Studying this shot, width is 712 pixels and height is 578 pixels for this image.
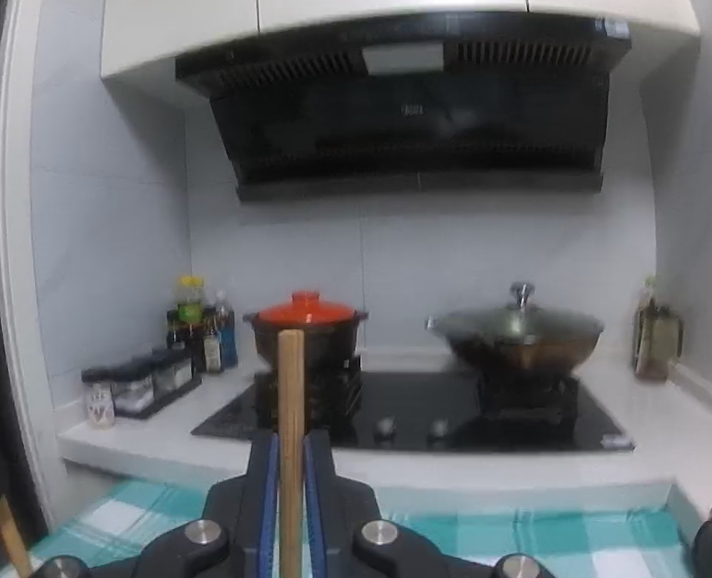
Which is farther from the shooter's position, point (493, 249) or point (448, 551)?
point (493, 249)

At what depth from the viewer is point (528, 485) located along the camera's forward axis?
1.793ft

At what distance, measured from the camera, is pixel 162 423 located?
0.78 meters

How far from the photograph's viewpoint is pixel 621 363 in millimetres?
1045

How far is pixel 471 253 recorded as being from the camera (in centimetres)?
110.1

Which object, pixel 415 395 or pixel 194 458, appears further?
pixel 415 395

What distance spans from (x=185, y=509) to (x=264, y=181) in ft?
2.51

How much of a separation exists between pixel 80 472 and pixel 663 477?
98.7cm

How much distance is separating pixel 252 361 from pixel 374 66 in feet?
2.66

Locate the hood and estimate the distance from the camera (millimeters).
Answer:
(408, 119), 928 millimeters

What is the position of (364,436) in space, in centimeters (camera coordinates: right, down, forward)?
(1.8, 24.0, 72.5)

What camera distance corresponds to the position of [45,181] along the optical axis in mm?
679

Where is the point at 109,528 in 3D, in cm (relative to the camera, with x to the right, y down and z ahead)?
(-33.6, 33.6, 50.7)

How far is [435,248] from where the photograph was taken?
43.91 inches

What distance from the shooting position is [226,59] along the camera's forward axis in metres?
0.77

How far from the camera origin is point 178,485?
635 mm

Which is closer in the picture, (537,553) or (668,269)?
(537,553)

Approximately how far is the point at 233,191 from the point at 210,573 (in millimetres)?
1205
